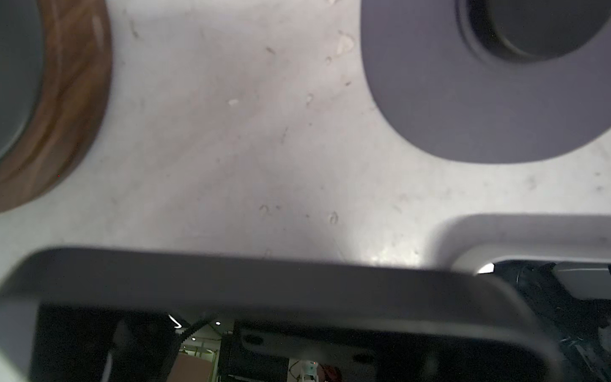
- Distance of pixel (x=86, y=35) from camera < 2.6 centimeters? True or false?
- false
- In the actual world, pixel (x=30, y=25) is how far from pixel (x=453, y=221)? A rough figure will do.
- 12 centimeters
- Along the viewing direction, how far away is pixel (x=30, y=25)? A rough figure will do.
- 5 centimeters
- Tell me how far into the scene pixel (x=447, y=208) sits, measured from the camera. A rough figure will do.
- 9 centimeters
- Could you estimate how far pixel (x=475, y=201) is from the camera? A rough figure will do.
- 10 centimeters
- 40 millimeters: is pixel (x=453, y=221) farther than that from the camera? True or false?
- true
